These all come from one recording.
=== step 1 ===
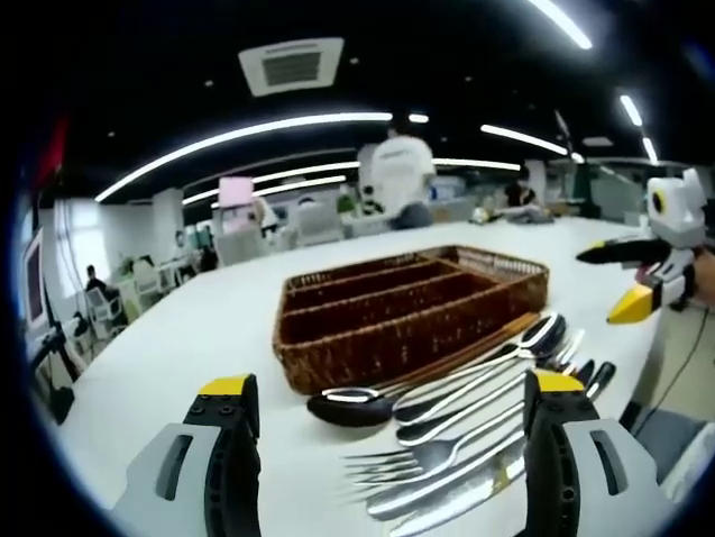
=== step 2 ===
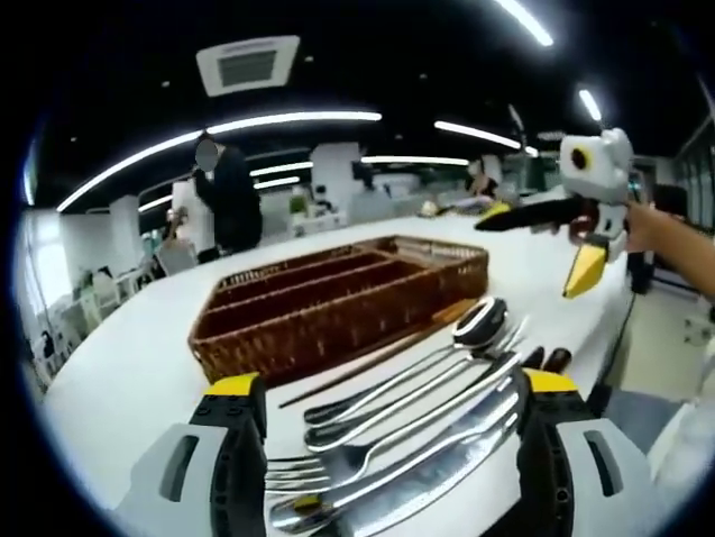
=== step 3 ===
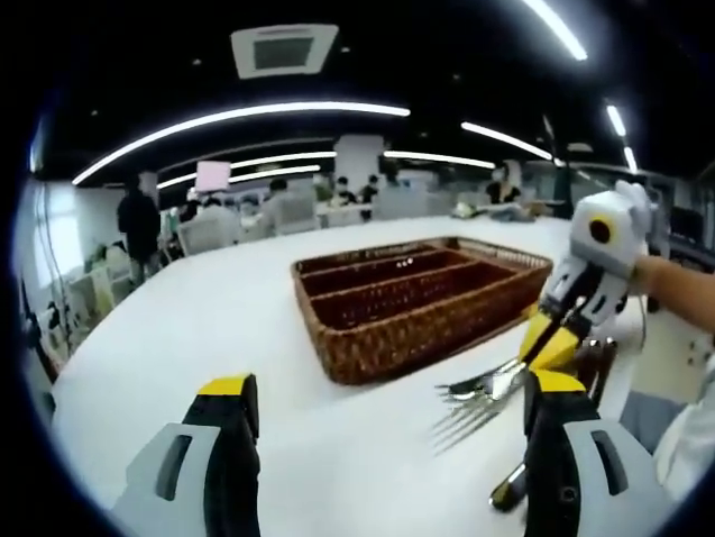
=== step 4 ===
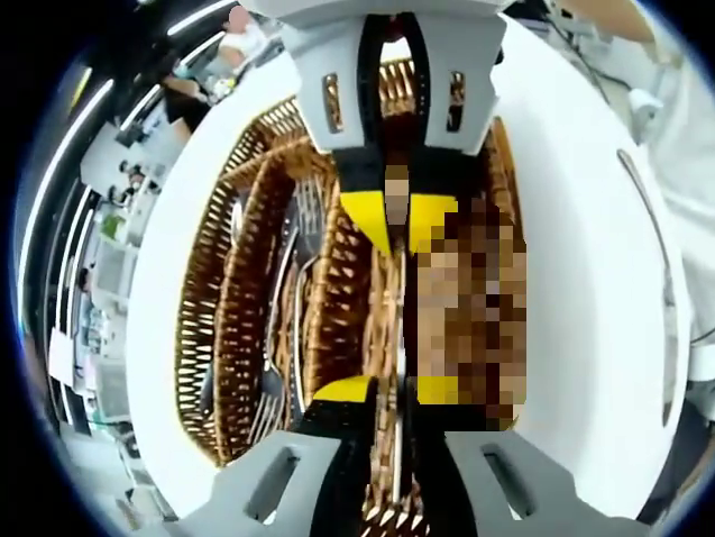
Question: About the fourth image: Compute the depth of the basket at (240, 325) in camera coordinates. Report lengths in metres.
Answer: 0.161 meters or so.

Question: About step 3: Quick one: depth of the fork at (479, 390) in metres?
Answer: 0.154 meters.

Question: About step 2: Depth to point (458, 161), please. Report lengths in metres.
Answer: Depth: 3.619 meters.

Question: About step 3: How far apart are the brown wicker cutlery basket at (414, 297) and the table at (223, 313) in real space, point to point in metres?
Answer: approx 0.297 meters

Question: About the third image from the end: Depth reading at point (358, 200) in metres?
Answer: The camera is 2.935 meters from point (358, 200).

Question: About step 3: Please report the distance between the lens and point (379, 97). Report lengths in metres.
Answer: Approximately 2.878 meters.

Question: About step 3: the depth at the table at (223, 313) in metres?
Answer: Roughly 0.339 meters from the viewpoint.

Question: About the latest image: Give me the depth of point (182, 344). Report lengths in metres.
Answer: Roughly 0.177 meters from the viewpoint.

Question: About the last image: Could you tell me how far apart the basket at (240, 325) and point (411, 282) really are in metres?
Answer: Best guess: 0.127 meters.

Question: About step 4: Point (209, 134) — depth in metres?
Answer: I'd estimate 0.517 meters.

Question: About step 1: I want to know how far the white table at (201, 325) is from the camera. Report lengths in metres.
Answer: Close to 0.379 meters.

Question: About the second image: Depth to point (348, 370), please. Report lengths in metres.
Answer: It's about 0.187 meters away.

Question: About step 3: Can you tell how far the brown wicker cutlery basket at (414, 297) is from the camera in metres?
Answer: 0.293 meters or so.

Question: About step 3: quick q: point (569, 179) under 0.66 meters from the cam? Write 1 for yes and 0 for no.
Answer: 0

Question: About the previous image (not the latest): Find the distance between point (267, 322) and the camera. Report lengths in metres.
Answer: Roughly 0.302 meters.

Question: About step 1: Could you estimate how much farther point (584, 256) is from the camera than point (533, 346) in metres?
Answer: by 0.212 meters

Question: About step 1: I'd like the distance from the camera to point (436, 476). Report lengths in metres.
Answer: Approximately 0.092 meters.

